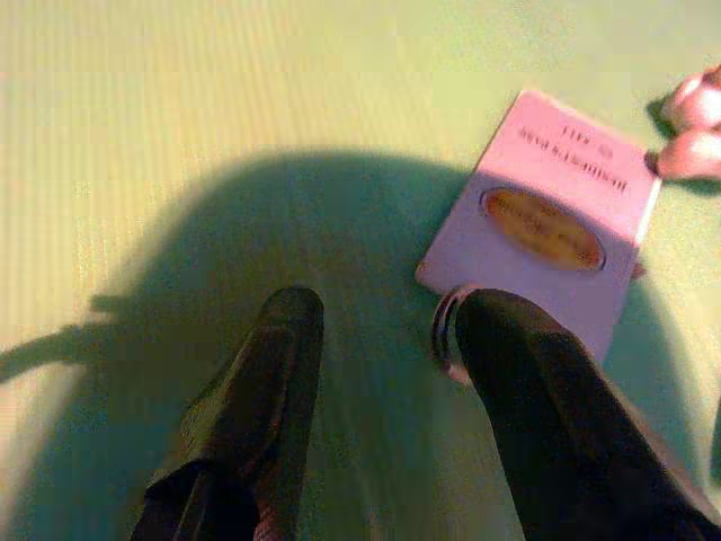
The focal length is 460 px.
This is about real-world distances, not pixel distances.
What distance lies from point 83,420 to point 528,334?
0.095 metres

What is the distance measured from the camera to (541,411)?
6.8 cm

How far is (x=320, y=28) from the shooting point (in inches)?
6.41

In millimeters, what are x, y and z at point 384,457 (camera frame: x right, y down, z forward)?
(5, 42, 105)

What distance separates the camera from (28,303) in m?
0.110

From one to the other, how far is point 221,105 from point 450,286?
9.1 cm

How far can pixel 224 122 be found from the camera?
5.59 inches

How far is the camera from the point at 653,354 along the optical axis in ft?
0.433

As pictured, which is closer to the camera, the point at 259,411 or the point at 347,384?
the point at 259,411

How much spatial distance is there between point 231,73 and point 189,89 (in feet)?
0.048

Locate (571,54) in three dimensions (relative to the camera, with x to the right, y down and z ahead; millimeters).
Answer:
(79, -83, 174)

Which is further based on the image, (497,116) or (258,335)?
(497,116)

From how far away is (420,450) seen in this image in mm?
106

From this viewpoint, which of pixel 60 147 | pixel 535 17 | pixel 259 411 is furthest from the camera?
pixel 535 17

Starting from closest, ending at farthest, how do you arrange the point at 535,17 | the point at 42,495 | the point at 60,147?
1. the point at 42,495
2. the point at 60,147
3. the point at 535,17

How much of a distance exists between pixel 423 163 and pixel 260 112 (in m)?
0.054

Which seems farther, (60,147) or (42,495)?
(60,147)

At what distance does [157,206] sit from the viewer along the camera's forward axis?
0.414 feet

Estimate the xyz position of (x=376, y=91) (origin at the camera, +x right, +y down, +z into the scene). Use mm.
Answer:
(4, -61, 155)

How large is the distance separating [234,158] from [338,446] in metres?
0.087

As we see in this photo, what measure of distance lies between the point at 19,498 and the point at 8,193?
0.255 feet

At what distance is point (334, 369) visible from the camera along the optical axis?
11.3 centimetres

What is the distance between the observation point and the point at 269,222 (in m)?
0.129
